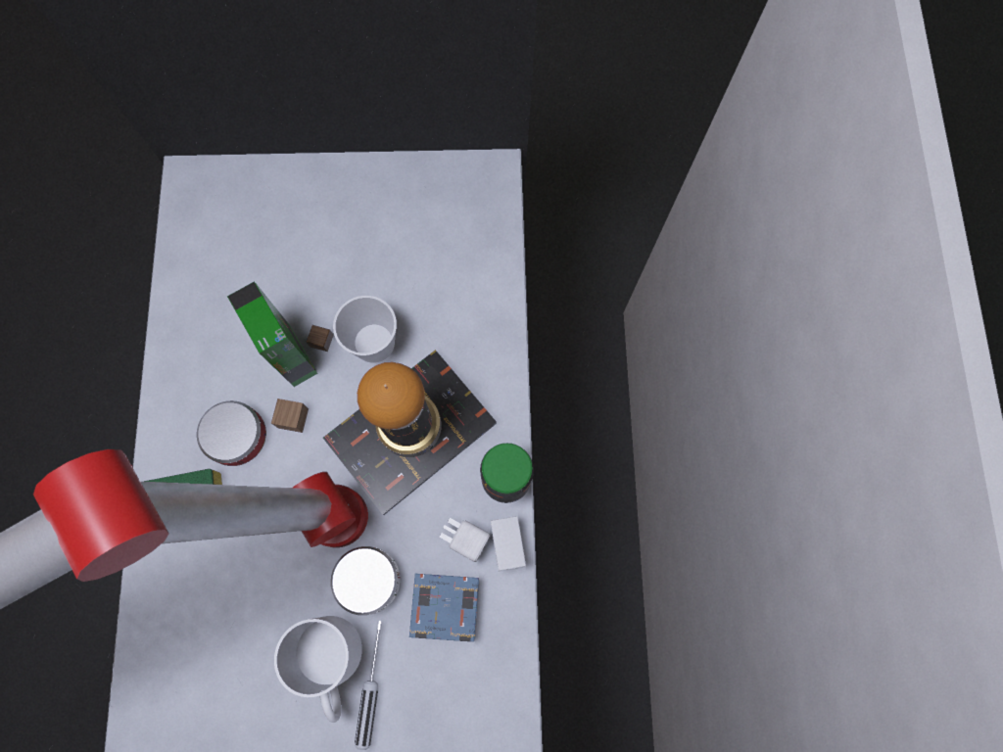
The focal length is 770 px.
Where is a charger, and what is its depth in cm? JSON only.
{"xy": [466, 540], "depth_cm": 98.1}
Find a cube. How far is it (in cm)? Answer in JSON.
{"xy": [319, 338], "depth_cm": 106.5}
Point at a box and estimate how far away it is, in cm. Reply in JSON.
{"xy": [271, 334], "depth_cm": 92.1}
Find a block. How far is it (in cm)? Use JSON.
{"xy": [290, 415], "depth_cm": 102.7}
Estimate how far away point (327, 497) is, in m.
0.891
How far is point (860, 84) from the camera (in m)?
0.691
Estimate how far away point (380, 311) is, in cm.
105.3
